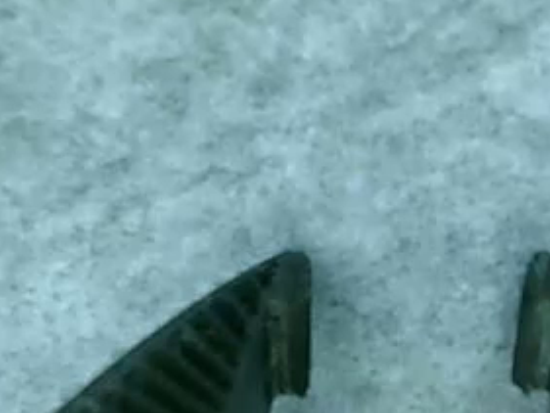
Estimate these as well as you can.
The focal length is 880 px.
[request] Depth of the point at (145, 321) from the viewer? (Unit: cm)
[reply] 17.0 centimeters
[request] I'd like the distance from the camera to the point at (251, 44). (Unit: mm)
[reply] 149 millimeters
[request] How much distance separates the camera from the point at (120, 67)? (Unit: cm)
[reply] 15.5 centimeters
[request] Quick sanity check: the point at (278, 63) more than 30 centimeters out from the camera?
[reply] no
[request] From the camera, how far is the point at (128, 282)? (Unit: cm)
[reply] 16.8 centimeters
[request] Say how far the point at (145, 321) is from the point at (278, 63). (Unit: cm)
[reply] 5.6 centimeters
